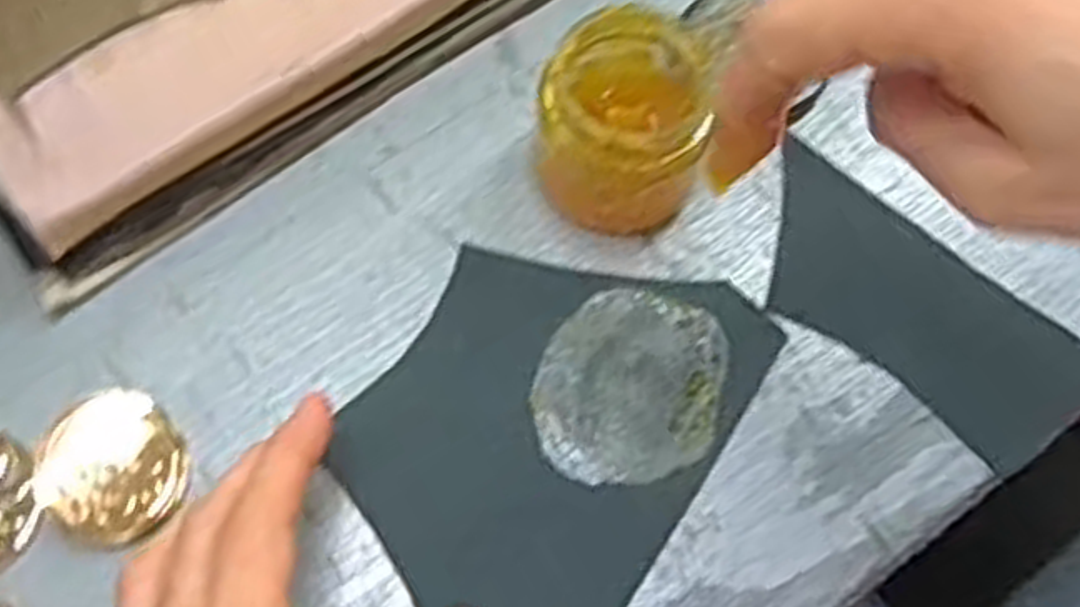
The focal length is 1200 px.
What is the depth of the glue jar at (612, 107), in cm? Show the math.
Edges: (622, 5), (622, 237)
Actual size ≈ 8.0 cm
Size in the image = 237 − 5 = 232 px
Depth = focal length × actual size / size in the image = 1200 × 8.0 / 232 = 41.4 cm
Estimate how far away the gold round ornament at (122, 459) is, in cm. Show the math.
Edges: (115, 388), (115, 550)
Actual size ≈ 5.3 cm
Size in the image = 550 − 388 = 162 px
Depth = focal length × actual size / size in the image = 1200 × 5.3 / 162 = 39.3 cm
